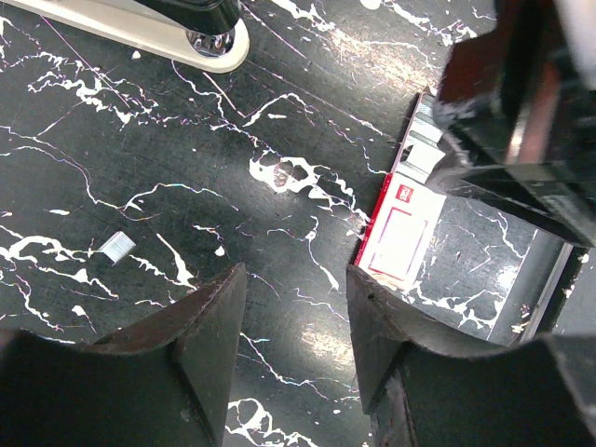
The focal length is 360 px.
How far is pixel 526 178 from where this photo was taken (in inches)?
3.12

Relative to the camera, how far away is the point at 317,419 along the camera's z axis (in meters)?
0.242

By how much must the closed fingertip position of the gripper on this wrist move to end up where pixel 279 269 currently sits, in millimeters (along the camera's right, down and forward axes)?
(-11, 8, 83)

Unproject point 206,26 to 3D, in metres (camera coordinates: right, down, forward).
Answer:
(-0.044, -0.095, 0.171)

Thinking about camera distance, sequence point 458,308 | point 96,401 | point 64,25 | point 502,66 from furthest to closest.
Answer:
point 458,308
point 64,25
point 502,66
point 96,401

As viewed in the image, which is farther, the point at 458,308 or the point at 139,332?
the point at 458,308

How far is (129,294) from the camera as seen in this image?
0.219m

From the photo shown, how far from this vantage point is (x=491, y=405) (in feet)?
0.153

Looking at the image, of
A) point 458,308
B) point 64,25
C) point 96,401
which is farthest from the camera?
point 458,308

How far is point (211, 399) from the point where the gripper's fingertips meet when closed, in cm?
6.3

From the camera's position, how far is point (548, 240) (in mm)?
264

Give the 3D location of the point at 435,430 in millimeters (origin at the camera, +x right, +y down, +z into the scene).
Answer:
(24, 35, 62)

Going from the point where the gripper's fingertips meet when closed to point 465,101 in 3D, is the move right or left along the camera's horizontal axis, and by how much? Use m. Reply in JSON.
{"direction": "right", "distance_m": 0.038}

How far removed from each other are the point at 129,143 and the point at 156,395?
189 mm

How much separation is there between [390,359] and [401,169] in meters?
0.170

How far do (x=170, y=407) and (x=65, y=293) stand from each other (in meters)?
0.187

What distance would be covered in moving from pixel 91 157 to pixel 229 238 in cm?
9.3

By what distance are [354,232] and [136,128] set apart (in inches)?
5.83

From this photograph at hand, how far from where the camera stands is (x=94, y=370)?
0.147ft

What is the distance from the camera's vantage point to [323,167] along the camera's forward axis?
232 mm

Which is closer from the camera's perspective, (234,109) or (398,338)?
(398,338)

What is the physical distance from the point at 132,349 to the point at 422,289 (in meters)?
0.216

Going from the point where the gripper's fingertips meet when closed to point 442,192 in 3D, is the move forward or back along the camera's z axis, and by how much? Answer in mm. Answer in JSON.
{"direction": "forward", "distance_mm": 37}

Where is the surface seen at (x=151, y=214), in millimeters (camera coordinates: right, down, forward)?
(-89, -7, 219)

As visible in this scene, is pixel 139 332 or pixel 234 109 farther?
pixel 234 109

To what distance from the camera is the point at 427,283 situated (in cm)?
24.8

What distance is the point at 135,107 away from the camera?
214 mm
